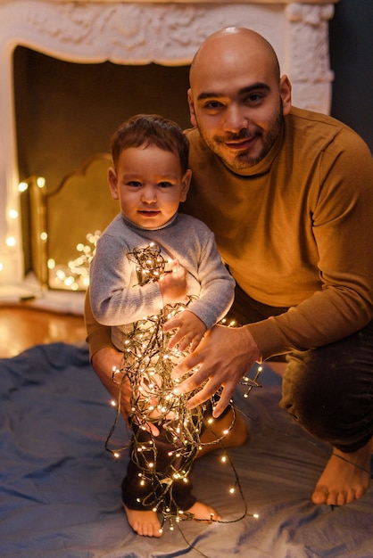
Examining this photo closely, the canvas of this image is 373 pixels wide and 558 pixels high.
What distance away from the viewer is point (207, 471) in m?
1.78

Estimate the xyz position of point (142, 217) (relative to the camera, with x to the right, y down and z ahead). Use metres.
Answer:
(-0.09, -0.13, 1.43)

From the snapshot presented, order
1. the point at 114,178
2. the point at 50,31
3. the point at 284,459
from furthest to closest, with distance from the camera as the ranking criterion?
the point at 50,31, the point at 284,459, the point at 114,178

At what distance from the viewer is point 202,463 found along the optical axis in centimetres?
182

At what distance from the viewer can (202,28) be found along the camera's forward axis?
265cm

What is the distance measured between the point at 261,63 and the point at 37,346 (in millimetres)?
1340

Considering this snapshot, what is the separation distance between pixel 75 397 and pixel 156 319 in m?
0.85

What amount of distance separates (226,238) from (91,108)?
161 centimetres

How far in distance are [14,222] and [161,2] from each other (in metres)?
1.16

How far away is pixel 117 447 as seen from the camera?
191cm

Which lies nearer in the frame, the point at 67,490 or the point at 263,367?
the point at 67,490

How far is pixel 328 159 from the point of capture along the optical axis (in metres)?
1.50

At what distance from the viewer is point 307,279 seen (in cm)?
169

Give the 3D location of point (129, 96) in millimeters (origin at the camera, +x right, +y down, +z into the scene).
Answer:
(-252, -810, 3035)

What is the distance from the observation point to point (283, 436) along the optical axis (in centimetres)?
193

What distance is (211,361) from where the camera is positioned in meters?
1.40

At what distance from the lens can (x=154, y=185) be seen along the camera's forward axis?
141 cm

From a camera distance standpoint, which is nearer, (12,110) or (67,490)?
(67,490)

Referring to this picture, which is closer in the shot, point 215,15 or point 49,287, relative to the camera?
point 215,15

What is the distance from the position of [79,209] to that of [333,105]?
121 cm

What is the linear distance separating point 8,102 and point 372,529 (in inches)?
91.2

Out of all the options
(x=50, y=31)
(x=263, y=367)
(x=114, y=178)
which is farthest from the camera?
(x=50, y=31)

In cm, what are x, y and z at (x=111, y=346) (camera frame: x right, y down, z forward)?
(-17, 16, 159)
